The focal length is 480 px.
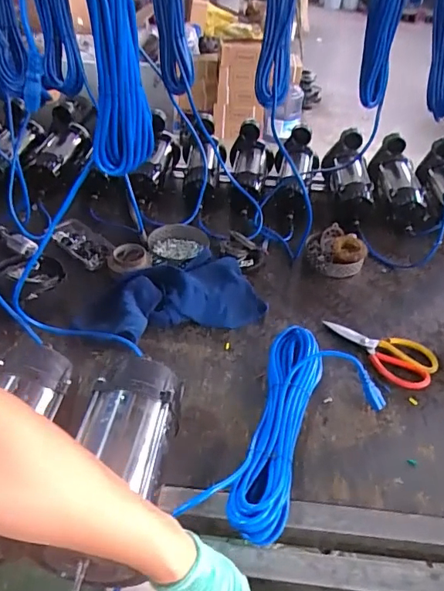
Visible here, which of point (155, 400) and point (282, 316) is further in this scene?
point (282, 316)

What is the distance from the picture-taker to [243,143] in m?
1.26

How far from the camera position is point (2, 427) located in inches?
14.11

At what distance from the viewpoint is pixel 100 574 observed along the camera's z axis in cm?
52.5

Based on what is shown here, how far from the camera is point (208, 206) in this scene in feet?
4.00

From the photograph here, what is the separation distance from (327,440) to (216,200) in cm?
68.3

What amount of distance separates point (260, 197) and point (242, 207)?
0.07 metres

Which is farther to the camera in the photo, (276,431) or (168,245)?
(168,245)

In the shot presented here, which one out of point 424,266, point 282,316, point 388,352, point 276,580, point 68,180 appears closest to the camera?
point 276,580

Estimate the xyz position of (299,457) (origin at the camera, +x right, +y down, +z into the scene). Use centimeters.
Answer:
(11.2, 23.5, 70.1)

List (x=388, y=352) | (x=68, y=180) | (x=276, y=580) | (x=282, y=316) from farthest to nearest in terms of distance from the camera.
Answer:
(x=68, y=180) → (x=282, y=316) → (x=388, y=352) → (x=276, y=580)

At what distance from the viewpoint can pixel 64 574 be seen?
0.53m

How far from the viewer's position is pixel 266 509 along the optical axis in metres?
0.59

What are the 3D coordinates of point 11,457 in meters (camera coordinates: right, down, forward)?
(-0.157, 0.121, 0.358)

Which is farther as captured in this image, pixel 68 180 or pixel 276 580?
pixel 68 180

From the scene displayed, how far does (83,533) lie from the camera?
15.85 inches

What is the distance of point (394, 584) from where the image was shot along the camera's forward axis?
567 millimetres

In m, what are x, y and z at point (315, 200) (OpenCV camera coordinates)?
(0.255, -0.260, 1.306)

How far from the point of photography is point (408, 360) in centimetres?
83.9

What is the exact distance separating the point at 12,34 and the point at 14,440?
0.74 meters

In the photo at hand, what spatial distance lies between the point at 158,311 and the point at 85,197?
49.6 cm

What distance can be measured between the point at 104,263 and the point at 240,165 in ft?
1.75

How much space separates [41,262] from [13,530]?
2.033 feet
